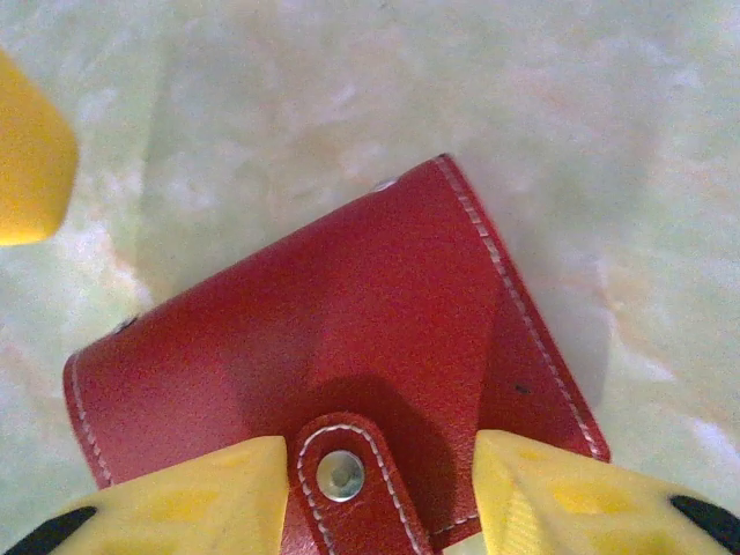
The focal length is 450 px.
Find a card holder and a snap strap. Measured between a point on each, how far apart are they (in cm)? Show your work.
Card holder: pixel (324, 312), depth ≈ 9.8 cm
Snap strap: pixel (341, 476), depth ≈ 9.1 cm
Offset in the image plane ≈ 3.3 cm
Depth offset = 9.8 - 9.1 = 0.7 cm
Total distance = sqrt(offset in the image plane^2 + depth offset^2) = sqrt(3.3^2 + 0.7^2) = 3.4 cm
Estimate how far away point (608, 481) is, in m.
0.07
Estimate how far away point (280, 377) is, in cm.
9.8
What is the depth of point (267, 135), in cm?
13.0
